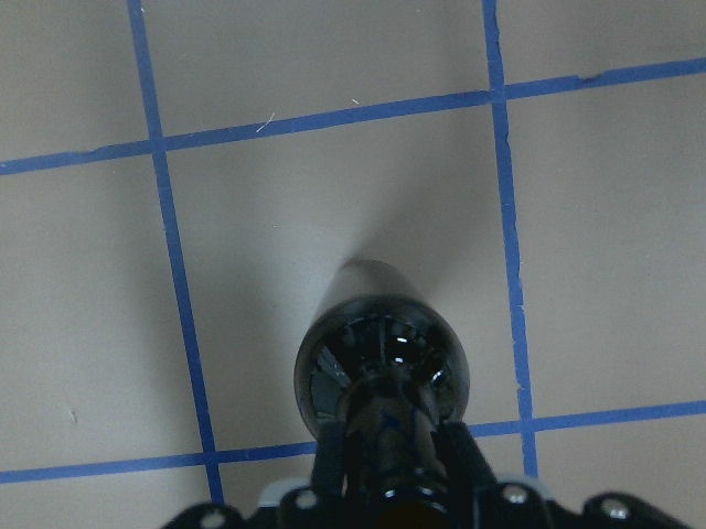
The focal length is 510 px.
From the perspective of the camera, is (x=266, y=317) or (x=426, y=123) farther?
(x=266, y=317)

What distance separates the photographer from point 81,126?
0.366 metres

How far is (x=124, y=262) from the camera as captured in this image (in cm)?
37.8

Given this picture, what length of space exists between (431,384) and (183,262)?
239mm

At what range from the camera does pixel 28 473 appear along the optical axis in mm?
405

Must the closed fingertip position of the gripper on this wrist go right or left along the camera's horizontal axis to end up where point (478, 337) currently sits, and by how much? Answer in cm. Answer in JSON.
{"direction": "right", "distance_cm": 7.5}

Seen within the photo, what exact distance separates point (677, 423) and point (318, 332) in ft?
1.008

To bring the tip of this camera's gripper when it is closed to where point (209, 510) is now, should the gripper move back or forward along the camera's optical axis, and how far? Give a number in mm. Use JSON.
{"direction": "back", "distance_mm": 55}

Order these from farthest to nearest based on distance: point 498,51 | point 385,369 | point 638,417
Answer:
point 638,417 > point 498,51 > point 385,369

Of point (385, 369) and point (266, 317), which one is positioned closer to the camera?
point (385, 369)

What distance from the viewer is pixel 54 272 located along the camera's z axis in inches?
15.02

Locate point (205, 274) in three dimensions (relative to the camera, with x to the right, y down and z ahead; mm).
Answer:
(-113, 10, 375)

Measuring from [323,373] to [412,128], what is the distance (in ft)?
0.684

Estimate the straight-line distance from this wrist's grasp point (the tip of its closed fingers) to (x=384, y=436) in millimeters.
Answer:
15

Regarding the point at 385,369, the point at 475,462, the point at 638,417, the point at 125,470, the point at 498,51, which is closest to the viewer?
the point at 475,462

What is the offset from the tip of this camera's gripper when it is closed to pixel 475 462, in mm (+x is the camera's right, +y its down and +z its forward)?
(19, -9, -30)

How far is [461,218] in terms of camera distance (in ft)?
1.179

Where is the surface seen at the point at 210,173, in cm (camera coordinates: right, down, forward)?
(-10.7, -6.3, 36.5)

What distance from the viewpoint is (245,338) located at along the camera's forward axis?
380 millimetres

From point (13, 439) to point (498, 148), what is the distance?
43.3 cm

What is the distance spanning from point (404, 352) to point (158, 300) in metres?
0.244

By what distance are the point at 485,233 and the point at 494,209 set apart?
17 millimetres

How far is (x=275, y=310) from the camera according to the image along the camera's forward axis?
0.376 metres

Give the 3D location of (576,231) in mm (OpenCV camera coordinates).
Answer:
(152, -21, 356)

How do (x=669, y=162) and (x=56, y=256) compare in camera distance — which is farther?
(x=56, y=256)

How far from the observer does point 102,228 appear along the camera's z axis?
375 mm

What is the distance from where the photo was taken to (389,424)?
155 millimetres
